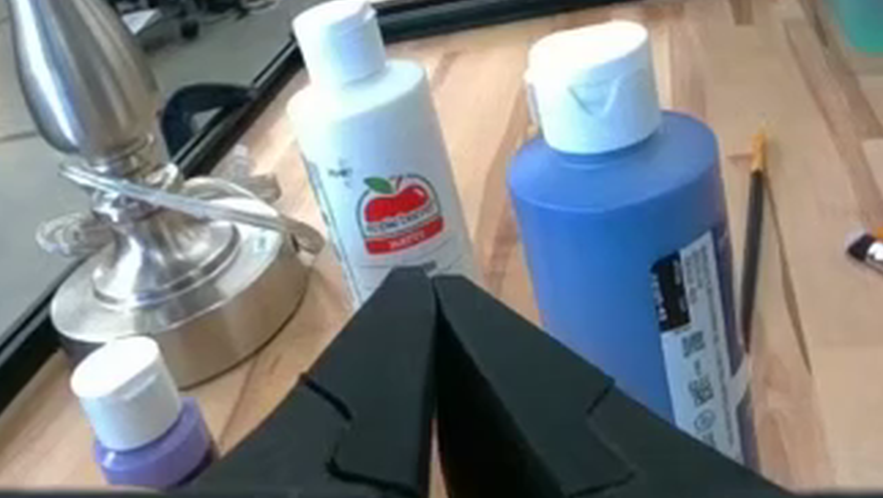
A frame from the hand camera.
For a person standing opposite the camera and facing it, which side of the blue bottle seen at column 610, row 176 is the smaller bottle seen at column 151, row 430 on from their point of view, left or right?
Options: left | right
right

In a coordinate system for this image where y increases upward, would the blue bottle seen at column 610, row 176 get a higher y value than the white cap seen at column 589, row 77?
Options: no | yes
no

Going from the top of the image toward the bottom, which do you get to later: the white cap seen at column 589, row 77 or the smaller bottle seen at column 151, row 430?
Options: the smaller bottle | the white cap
the smaller bottle

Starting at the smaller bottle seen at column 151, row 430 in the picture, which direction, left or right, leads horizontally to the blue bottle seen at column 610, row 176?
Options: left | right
right

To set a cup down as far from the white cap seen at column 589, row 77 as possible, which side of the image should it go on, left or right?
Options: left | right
left

